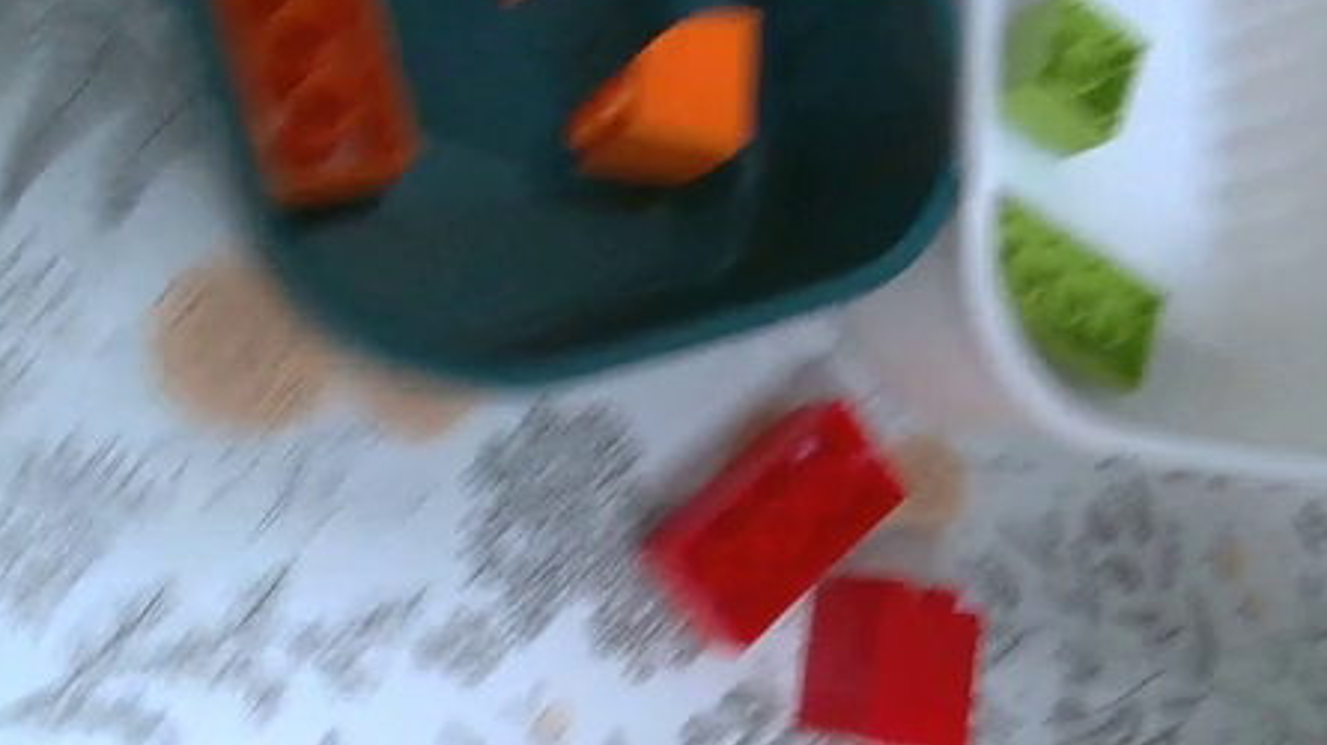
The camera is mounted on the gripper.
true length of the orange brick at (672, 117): 1.9 in.
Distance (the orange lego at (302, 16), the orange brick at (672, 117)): 3.3 in.
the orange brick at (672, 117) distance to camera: 10.4 in.
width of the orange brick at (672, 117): 1.3 in.
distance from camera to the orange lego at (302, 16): 9.6 in.
